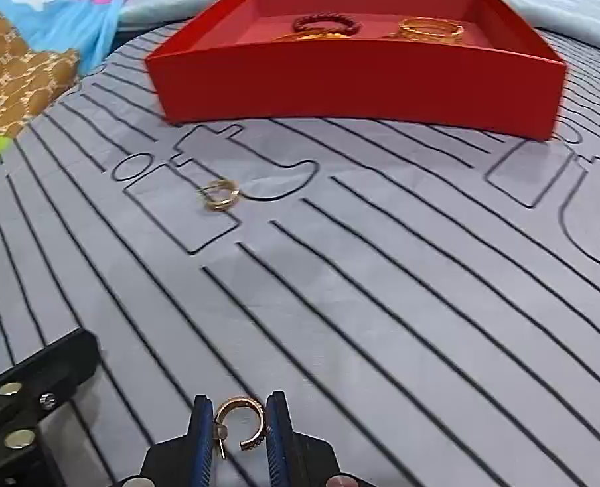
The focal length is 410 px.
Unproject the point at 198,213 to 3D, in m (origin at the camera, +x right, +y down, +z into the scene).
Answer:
(-0.047, -0.015, 0.190)

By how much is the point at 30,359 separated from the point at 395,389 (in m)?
0.117

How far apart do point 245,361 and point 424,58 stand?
164 mm

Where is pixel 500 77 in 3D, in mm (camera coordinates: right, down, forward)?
(103, -87, 181)

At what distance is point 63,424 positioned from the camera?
12.2cm

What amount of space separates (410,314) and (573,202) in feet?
0.377

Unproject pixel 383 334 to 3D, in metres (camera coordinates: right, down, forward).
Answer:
(0.029, 0.030, 0.138)

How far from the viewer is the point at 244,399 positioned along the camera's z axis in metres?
0.125

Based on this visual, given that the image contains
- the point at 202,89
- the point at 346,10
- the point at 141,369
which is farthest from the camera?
the point at 346,10

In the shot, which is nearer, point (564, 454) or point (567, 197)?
point (564, 454)

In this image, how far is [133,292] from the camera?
0.531ft

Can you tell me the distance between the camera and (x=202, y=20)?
0.284 meters

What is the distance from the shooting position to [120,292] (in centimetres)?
16.2

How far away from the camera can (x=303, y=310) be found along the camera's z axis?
0.148 metres

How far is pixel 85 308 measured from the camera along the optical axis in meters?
0.159

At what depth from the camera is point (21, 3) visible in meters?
0.367

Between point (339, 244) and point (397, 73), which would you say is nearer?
point (339, 244)

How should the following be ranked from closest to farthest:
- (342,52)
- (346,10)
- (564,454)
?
(564,454) → (342,52) → (346,10)

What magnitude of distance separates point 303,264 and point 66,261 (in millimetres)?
117

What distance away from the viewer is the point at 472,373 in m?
0.124

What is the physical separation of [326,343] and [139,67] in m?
0.336

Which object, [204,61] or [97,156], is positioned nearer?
[204,61]

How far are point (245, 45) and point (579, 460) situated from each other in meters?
0.231
